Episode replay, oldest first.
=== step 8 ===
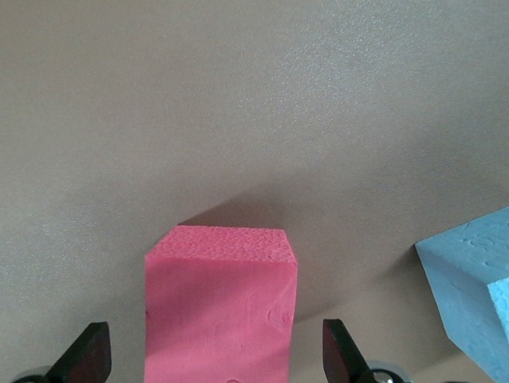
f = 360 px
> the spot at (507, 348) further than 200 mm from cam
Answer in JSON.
{"result": false}
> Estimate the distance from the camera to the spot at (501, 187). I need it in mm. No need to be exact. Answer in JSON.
{"result_mm": 197}
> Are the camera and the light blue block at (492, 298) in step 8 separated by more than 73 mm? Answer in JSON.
{"result": true}
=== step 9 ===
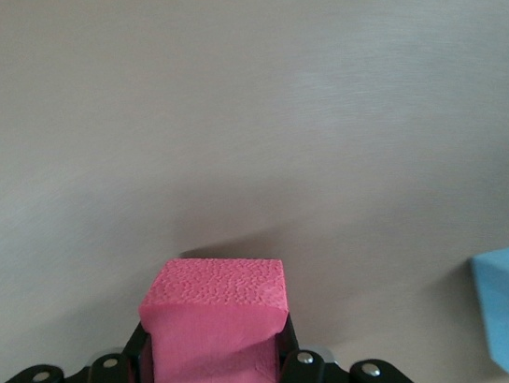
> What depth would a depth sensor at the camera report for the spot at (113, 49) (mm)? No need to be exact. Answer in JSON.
{"result_mm": 185}
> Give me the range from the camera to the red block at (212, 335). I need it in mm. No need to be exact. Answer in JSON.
{"result_mm": 129}
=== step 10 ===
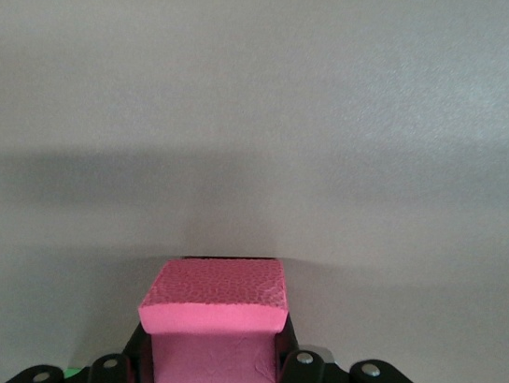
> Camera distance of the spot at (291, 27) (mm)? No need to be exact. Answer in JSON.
{"result_mm": 178}
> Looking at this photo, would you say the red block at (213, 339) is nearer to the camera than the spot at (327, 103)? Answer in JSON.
{"result": true}
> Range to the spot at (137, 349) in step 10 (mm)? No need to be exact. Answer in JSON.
{"result_mm": 122}
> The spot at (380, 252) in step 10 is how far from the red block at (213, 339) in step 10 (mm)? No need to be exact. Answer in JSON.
{"result_mm": 103}
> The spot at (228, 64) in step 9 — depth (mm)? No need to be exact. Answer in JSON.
{"result_mm": 185}
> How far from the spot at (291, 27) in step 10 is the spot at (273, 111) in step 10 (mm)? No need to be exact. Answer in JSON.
{"result_mm": 41}
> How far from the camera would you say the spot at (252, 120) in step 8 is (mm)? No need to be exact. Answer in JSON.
{"result_mm": 189}
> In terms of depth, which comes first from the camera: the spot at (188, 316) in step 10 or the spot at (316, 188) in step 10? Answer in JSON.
{"result": "spot at (188, 316) in step 10"}
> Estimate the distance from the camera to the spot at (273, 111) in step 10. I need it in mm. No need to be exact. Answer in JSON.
{"result_mm": 183}
